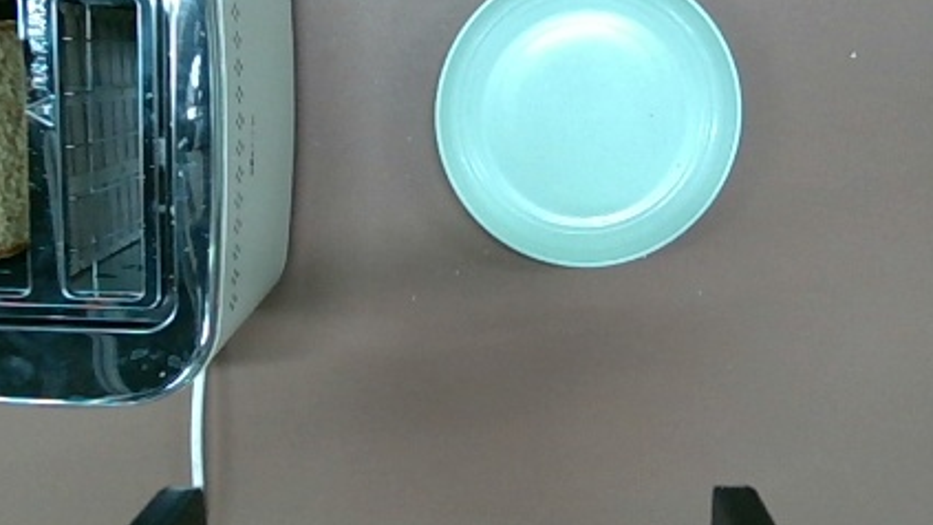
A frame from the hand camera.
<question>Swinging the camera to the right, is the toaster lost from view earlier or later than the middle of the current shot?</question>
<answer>earlier</answer>
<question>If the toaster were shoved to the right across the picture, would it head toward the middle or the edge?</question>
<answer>the middle</answer>
